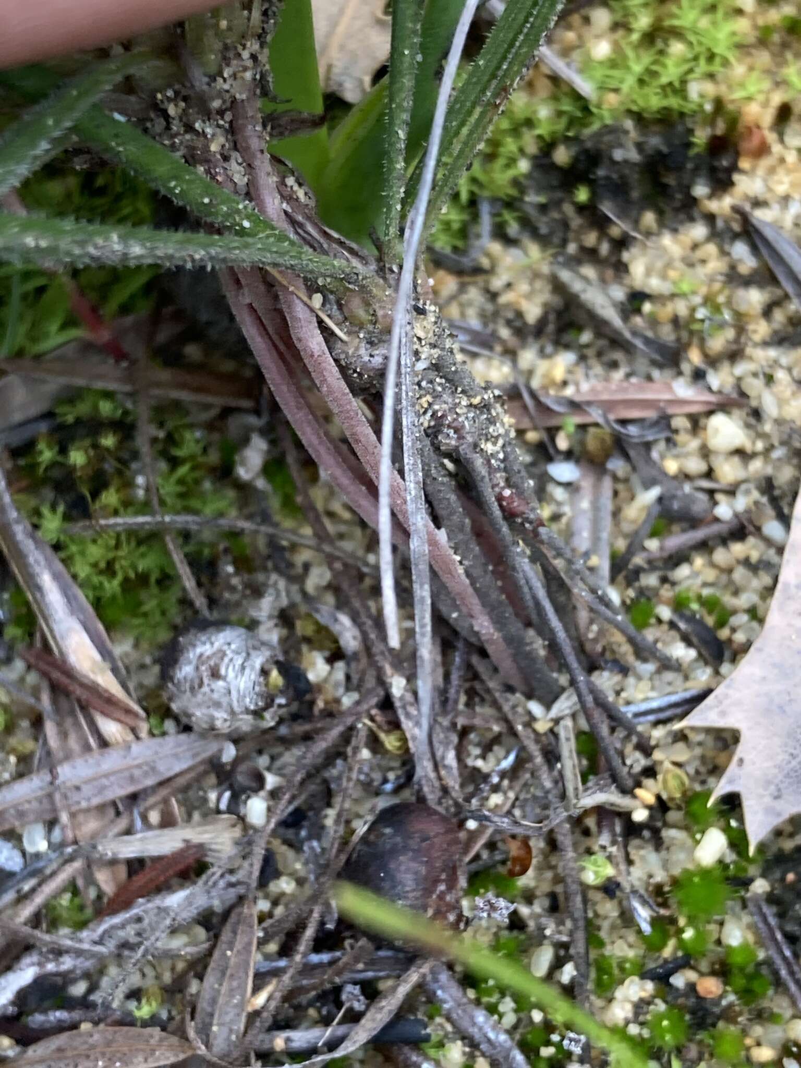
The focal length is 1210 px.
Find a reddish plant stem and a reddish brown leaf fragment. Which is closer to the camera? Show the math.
Reddish plant stem: at (344, 394), depth ≈ 10.7 cm
Reddish brown leaf fragment: at (618, 403), depth ≈ 13.7 cm
Compare the depths: 10.7 < 13.7
Closer: reddish plant stem
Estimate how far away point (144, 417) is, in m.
0.13
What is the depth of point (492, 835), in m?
0.12
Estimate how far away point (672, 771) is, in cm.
12.5
